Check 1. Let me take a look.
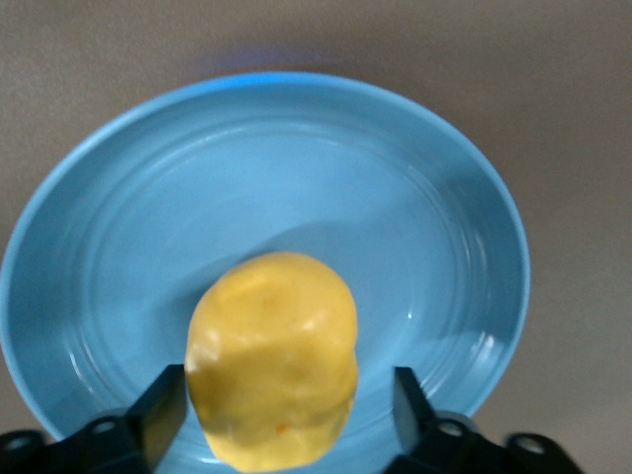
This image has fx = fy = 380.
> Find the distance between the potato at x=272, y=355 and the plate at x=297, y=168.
Roughly 2.6 in in a straight line.
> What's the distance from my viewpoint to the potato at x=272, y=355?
Roughly 4.9 in from the viewpoint.
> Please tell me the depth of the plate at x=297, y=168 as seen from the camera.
About 5.6 in.
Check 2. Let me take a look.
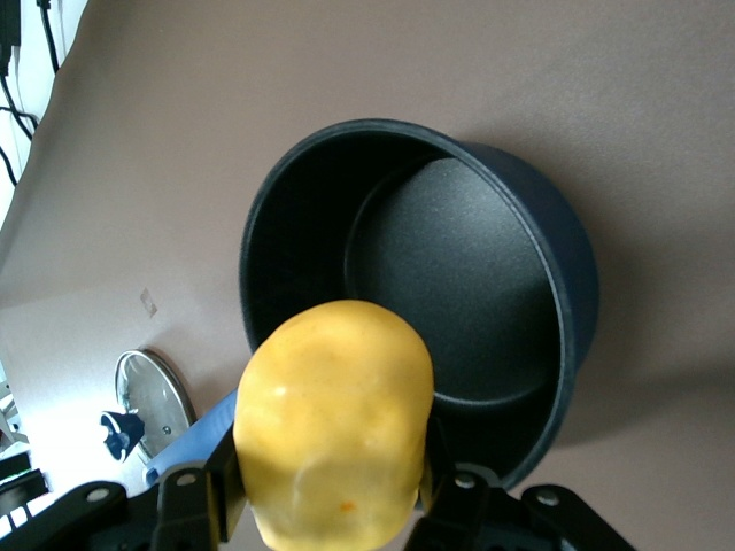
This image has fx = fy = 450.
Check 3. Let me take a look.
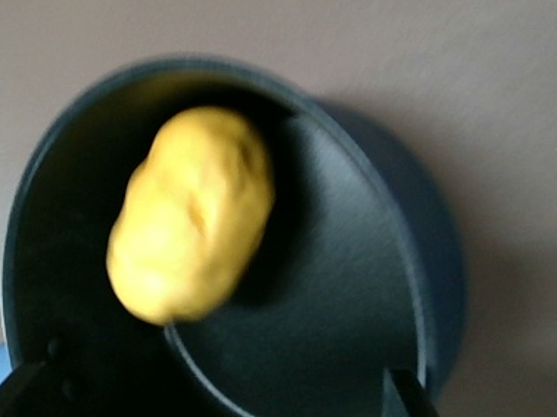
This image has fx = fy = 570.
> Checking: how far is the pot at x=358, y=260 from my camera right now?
Somewhere near 9.7 in.
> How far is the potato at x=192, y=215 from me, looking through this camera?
Somewhere near 8.8 in.
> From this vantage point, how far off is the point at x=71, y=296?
I'd say 10.1 in.
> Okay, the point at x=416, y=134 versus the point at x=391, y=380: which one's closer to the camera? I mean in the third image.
That's the point at x=391, y=380.
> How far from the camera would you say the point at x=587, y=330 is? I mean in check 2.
Roughly 7.1 in.
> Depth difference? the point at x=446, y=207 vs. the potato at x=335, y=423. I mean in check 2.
My estimate is 5.2 in.
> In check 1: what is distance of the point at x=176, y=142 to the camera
5.2 in.
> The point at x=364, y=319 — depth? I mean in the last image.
Around 9.7 in.
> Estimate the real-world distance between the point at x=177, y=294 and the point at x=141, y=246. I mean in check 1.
Straight line: 1.0 in.
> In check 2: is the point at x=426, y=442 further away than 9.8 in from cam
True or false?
false
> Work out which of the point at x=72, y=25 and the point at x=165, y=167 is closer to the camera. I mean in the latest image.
The point at x=165, y=167 is nearer the lens.
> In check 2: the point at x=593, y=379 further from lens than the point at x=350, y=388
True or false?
true
